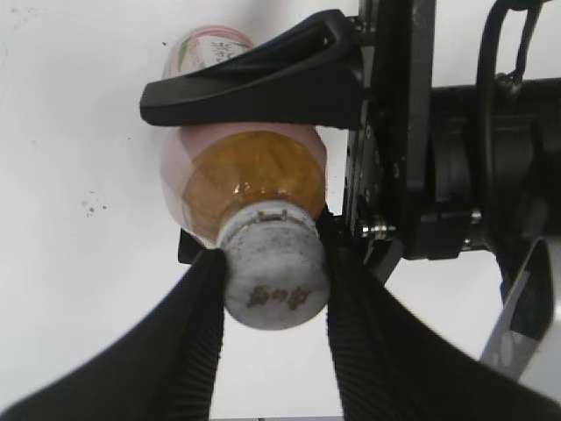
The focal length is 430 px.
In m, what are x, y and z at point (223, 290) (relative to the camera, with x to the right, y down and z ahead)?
(-0.015, 0.025, 0.110)

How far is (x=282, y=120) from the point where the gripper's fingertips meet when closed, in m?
0.051

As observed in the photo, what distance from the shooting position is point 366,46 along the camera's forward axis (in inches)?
5.32

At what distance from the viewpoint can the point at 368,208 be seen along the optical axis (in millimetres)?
154

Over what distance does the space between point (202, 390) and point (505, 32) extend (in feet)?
1.181

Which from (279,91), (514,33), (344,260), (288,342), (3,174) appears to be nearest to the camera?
(344,260)

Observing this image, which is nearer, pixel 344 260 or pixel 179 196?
pixel 344 260

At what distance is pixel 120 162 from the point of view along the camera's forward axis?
0.316 meters

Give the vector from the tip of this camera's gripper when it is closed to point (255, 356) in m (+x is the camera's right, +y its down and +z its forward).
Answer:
(-0.028, 0.150, 0.346)

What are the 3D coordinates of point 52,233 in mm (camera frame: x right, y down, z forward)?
(-175, 31, 330)

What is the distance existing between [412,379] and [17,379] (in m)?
0.445

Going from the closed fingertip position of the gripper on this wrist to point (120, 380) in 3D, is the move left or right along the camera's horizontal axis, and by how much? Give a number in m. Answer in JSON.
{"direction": "left", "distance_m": 0.023}

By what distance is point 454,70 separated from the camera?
34.8 cm

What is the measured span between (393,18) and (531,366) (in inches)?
3.94

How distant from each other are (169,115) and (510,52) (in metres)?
0.321

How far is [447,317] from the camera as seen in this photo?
0.524 metres

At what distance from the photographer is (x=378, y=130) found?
0.482 feet

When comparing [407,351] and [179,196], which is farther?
[179,196]

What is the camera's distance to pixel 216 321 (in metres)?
0.103

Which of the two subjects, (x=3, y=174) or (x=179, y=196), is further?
(x=3, y=174)

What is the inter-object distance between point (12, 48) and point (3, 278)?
0.181m

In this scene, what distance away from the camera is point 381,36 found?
0.132 m

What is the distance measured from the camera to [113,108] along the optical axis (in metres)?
0.295

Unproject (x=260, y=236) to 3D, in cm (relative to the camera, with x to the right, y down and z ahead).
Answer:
(-0.6, 1.1, 11.0)

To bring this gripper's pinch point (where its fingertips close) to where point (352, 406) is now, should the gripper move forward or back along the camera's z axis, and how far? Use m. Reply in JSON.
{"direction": "back", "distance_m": 0.029}

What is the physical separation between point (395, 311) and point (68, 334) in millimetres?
379

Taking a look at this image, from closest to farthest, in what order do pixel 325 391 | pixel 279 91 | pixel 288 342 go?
1. pixel 279 91
2. pixel 288 342
3. pixel 325 391
